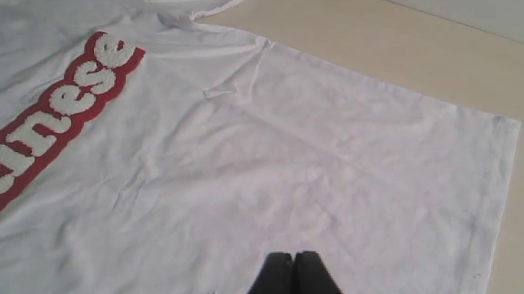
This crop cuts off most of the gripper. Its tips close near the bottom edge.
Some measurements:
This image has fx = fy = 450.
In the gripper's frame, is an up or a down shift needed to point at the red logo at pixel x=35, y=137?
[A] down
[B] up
A
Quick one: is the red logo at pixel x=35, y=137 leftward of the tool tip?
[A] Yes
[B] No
A
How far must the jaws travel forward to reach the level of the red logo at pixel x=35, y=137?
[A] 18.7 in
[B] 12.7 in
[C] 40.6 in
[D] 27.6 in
B
